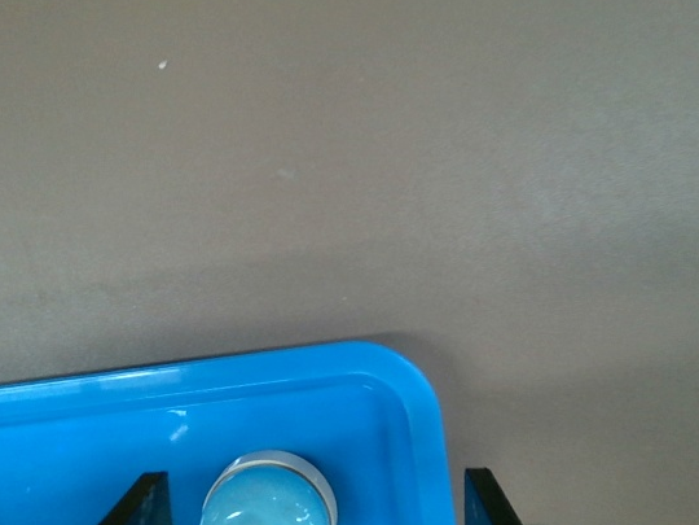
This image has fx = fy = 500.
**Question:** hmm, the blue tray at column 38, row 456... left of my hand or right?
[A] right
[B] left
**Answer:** B

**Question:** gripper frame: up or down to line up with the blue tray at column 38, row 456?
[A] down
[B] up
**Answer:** A

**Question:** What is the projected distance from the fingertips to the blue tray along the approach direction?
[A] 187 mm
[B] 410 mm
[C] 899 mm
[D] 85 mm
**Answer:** D

